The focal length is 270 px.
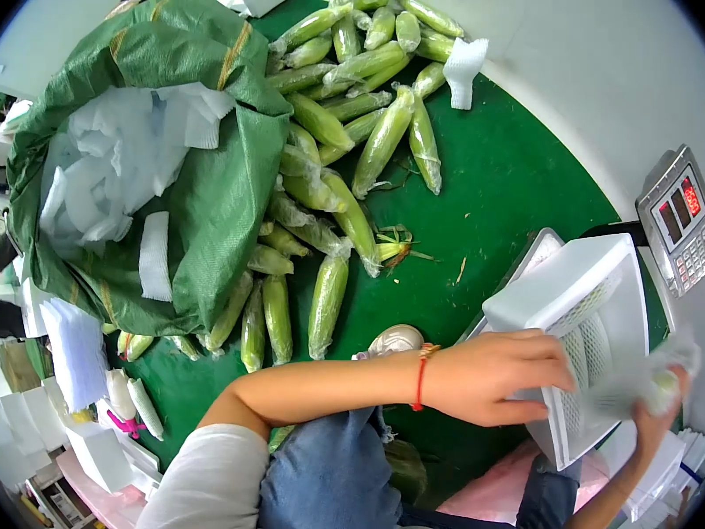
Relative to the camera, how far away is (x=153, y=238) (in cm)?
47.7

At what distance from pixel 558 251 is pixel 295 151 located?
53.4 centimetres

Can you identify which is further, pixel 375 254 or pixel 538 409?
pixel 375 254

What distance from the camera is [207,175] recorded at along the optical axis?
1.520 feet

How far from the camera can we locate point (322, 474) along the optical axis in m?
0.158

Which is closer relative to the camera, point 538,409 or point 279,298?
point 538,409

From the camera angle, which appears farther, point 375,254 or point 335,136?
point 375,254

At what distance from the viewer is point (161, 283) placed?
0.465m

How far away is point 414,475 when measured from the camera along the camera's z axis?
1.335 feet

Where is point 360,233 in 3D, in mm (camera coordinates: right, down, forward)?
(15, -60, 524)

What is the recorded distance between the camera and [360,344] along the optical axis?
22.46 inches

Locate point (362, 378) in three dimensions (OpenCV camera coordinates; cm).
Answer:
(0.9, 9.7, 21.7)

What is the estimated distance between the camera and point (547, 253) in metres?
0.434

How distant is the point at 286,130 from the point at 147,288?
1.395 feet

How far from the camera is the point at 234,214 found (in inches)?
14.70

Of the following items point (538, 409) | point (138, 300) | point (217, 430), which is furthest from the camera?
point (138, 300)

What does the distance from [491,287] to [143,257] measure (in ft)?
2.492

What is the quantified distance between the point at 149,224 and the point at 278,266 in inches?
13.08

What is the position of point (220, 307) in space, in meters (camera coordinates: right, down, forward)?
(-0.235, 0.076, 0.439)

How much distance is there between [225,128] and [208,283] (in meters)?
0.294

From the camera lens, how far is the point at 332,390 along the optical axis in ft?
0.712

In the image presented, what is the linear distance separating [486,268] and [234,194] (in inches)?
20.19

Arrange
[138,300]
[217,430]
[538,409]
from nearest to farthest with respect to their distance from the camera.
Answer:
[538,409] < [217,430] < [138,300]
